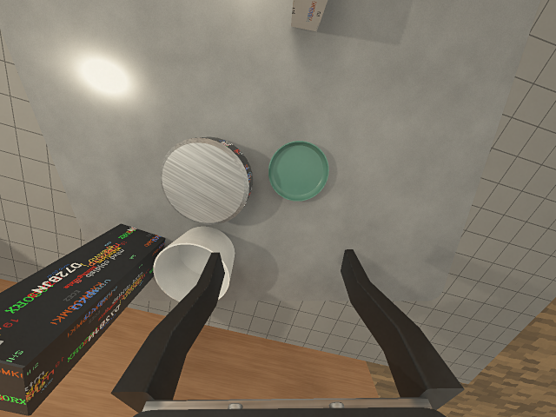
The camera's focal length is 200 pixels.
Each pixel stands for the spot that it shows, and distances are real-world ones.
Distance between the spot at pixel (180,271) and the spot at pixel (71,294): 0.10 m
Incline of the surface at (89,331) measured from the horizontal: 90 degrees
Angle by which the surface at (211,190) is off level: 0 degrees
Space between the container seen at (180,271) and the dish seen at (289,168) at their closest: 0.08 m
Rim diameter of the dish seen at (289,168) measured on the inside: 0.06 m
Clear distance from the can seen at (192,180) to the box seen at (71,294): 0.06 m
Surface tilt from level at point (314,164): 0 degrees
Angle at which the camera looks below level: 69 degrees
